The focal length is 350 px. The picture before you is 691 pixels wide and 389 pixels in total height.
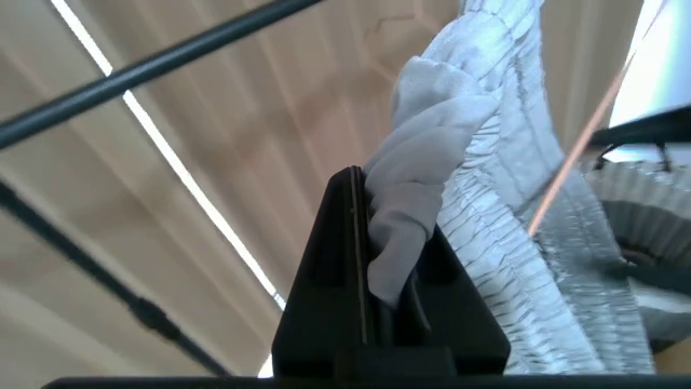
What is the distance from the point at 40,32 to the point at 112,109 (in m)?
0.130

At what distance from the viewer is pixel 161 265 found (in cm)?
78.7

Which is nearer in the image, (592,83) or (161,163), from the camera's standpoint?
(161,163)

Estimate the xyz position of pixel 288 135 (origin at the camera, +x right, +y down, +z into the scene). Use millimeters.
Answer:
(-109, -119, 746)

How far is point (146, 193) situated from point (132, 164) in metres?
0.072

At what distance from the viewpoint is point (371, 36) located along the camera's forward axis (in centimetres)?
72.4

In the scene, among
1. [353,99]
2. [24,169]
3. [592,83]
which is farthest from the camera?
[592,83]

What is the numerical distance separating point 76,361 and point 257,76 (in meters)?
0.806

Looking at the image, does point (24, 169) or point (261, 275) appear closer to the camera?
point (24, 169)

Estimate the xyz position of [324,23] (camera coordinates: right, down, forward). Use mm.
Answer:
(-30, -315, 657)

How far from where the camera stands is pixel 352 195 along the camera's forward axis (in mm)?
100

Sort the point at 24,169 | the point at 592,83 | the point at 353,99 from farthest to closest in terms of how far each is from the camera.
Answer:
the point at 592,83, the point at 353,99, the point at 24,169

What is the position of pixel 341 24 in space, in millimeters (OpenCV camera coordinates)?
(3, -324, 680)

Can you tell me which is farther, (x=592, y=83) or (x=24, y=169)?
(x=592, y=83)

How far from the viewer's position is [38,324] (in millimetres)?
730

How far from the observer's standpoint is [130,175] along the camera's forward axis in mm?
660

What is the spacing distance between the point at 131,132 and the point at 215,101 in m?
0.153

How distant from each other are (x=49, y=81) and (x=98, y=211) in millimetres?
242

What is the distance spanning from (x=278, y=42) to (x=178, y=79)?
0.616 feet

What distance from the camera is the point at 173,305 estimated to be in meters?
0.837

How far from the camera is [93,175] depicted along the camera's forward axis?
63.8 cm

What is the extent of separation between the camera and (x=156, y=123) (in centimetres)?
60.7

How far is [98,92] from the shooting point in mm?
316
